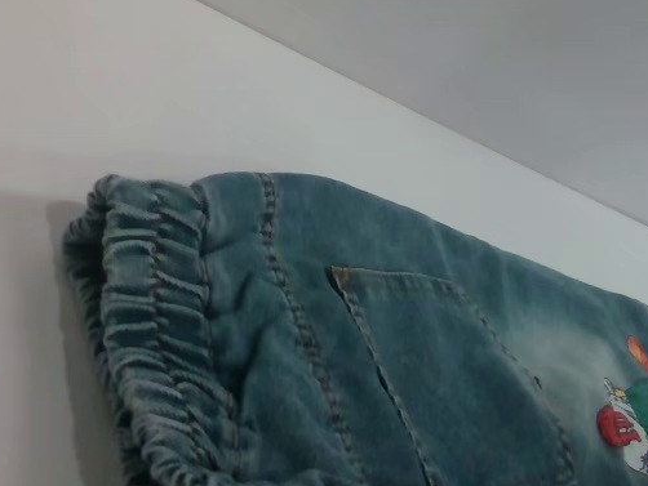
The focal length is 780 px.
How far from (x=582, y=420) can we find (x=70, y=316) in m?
0.281

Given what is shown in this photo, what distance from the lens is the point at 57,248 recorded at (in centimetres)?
26.3

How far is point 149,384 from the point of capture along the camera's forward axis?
23.7 centimetres

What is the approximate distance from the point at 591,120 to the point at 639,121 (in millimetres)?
45

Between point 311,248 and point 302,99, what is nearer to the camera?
point 311,248

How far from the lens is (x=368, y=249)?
1.231 feet

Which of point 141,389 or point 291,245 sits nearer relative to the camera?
point 141,389

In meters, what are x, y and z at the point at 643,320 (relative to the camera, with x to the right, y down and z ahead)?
(0.233, 0.057, 0.584)

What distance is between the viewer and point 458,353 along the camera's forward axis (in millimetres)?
378

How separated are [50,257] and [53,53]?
0.336ft

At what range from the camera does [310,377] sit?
287 millimetres

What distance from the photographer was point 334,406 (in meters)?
0.289

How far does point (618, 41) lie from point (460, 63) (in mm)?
105

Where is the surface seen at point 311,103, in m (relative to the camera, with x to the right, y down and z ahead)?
(-0.007, -0.078, 0.443)

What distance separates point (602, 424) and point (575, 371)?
33 mm

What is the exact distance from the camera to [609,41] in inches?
19.90

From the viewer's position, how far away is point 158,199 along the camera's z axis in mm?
259

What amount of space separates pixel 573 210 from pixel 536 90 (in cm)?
15.2

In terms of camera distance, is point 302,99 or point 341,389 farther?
point 302,99

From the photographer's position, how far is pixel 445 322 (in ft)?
1.275

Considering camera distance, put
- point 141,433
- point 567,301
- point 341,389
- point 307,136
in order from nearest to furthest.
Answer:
point 141,433 < point 341,389 < point 307,136 < point 567,301

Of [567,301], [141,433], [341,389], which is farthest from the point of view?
[567,301]

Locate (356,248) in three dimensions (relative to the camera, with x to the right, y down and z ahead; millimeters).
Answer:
(15, 2, 368)
